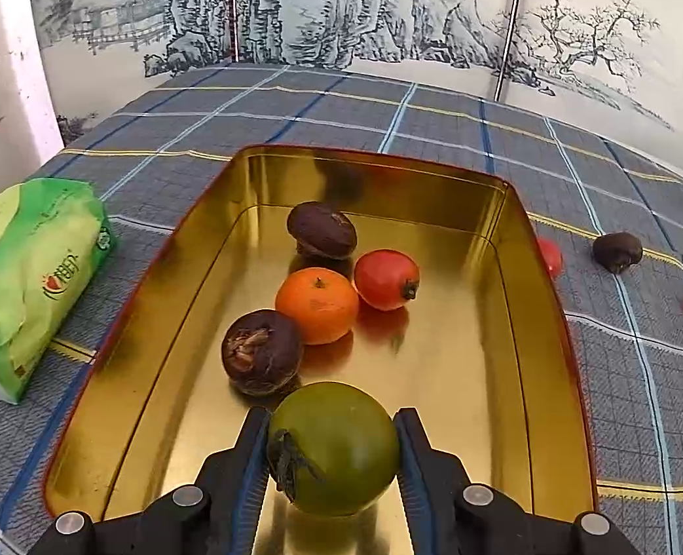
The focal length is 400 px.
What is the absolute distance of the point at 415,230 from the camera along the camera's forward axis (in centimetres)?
26.5

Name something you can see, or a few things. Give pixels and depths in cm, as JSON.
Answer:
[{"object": "green tissue pack", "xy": [9, 284], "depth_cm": 15.3}, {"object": "green persimmon-like fruit", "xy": [337, 451], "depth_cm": 8.7}, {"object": "orange mandarin", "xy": [317, 305], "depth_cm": 17.7}, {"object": "red fruit", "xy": [387, 280], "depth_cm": 19.5}, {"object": "gold tin", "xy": [546, 368], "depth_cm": 15.6}]

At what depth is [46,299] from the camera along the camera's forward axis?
168 mm

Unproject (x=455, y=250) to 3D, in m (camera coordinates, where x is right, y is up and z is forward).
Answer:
(0.073, 0.018, 0.254)

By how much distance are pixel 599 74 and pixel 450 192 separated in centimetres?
61.5

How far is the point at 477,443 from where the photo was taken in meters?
0.160

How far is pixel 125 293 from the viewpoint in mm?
212

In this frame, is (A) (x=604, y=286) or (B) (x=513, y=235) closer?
(B) (x=513, y=235)

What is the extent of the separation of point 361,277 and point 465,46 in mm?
622

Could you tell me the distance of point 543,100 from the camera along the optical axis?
64.3cm

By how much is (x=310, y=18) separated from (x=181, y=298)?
0.629m

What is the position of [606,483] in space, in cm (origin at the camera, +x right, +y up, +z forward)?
(12.7, -9.3, 14.2)

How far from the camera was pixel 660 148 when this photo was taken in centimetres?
60.1

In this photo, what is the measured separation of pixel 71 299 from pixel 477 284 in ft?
0.774

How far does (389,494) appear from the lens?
0.466 ft

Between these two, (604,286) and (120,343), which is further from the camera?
(604,286)

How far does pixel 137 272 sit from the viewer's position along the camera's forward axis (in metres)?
0.225

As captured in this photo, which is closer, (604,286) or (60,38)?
(604,286)
